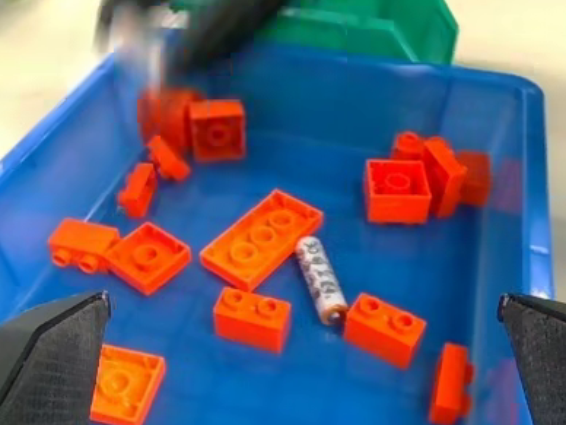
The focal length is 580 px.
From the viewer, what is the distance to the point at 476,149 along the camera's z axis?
327 millimetres

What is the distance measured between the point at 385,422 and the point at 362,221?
11.7 centimetres

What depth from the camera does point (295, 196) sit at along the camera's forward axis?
0.324m

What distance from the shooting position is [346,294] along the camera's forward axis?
0.273 metres

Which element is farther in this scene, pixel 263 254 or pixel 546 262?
pixel 263 254

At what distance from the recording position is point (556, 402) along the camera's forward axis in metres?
0.085

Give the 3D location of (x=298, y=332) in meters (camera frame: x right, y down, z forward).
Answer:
(0.007, 0.054, 0.256)

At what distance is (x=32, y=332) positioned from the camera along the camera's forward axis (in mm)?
73

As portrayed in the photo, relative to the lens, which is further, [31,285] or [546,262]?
[31,285]

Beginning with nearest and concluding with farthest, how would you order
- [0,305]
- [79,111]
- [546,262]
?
[546,262]
[0,305]
[79,111]

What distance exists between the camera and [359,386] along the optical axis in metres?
0.236

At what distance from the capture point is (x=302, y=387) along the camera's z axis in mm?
236

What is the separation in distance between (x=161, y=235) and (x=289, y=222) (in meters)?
0.064

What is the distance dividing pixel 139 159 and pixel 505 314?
27.2cm

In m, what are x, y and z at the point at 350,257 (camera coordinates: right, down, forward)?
(0.034, 0.023, 0.290)

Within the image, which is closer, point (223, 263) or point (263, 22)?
point (263, 22)

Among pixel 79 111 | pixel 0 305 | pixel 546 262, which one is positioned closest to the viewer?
pixel 546 262

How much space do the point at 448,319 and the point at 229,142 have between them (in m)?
0.162

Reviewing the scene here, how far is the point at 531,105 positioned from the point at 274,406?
19.0 centimetres

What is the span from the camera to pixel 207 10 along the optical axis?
21.7cm

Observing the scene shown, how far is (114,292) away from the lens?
0.880ft

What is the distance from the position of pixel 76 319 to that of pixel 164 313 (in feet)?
0.591

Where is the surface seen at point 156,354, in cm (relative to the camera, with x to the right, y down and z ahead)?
(-5.6, 6.3, 24.6)
